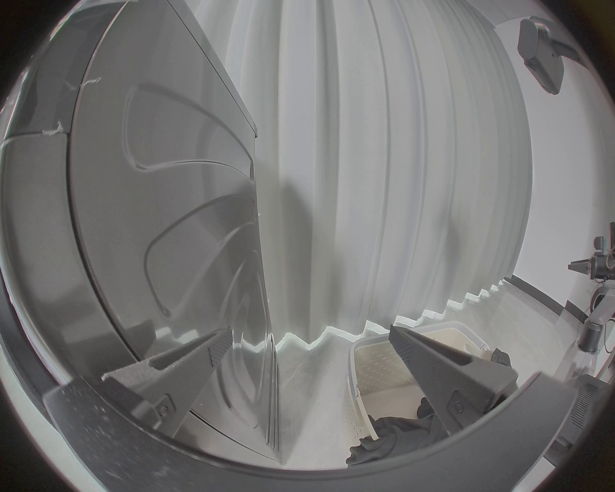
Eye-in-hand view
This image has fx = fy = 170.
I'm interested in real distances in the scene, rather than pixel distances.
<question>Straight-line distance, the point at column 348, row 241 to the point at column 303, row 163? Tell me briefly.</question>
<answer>Somewhere around 33.7 cm.</answer>
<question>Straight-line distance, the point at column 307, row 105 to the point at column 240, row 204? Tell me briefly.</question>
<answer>Somewhere around 43.2 cm.</answer>
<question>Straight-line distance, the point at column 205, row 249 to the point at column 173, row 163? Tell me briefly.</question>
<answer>Somewhere around 7.4 cm.</answer>
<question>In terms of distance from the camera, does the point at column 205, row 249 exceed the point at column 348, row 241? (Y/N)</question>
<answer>N.</answer>
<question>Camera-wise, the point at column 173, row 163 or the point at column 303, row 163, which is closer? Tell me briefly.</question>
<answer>Going with the point at column 173, row 163.</answer>
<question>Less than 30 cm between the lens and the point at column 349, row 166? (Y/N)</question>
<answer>N.</answer>
